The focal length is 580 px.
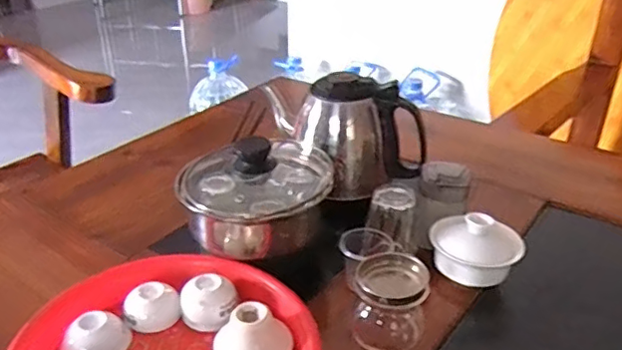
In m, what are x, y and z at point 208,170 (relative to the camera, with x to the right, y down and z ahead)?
(-0.116, -0.005, 0.642)

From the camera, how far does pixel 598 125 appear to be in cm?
153.5

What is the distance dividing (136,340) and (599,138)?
1.39 m

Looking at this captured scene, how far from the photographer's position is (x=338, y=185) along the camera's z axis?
28.46 inches

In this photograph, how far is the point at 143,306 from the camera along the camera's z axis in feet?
1.71

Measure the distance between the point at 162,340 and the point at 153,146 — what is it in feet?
1.42

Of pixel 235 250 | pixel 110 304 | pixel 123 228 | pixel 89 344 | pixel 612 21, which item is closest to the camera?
pixel 89 344

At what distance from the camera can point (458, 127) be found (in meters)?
0.90

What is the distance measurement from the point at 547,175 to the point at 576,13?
2.930 feet

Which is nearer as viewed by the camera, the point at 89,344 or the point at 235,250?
the point at 89,344

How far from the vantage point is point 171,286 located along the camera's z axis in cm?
55.6

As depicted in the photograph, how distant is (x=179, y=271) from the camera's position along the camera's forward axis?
0.56 meters

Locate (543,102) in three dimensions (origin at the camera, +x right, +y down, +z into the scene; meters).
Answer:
(0.556, -0.174, 1.456)

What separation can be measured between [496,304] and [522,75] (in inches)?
52.15

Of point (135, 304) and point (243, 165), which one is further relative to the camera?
point (243, 165)

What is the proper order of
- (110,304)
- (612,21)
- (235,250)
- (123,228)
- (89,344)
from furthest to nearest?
(612,21) > (123,228) > (235,250) > (110,304) > (89,344)

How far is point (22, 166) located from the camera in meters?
1.56

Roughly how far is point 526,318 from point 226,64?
175.1 cm

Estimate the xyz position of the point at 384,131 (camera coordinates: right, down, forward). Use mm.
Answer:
(87, -53, 718)

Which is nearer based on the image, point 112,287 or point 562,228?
point 112,287

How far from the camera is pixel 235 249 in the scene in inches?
23.49

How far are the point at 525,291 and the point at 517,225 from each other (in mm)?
133

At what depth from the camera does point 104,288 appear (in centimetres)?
54.0
